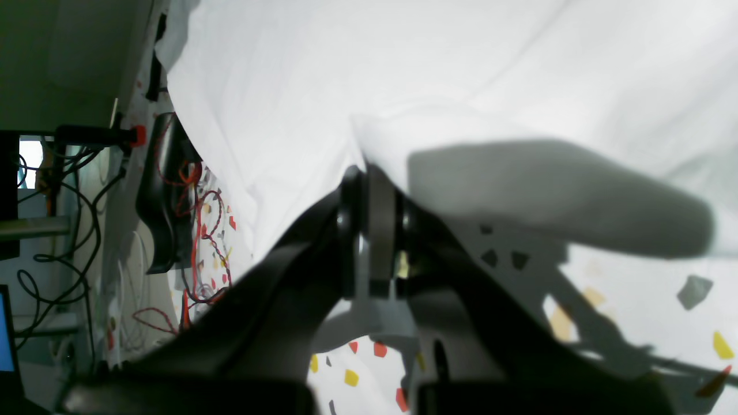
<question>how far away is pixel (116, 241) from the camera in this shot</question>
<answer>approx. 567 mm</answer>
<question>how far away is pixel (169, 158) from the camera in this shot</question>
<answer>approx. 328 mm</answer>
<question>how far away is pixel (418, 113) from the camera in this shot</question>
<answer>approx. 140 mm</answer>
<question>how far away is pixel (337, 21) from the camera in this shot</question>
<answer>approx. 182 mm</answer>
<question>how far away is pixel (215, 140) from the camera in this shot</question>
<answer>approx. 293 mm</answer>
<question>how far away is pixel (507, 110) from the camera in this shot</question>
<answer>approx. 117 mm</answer>
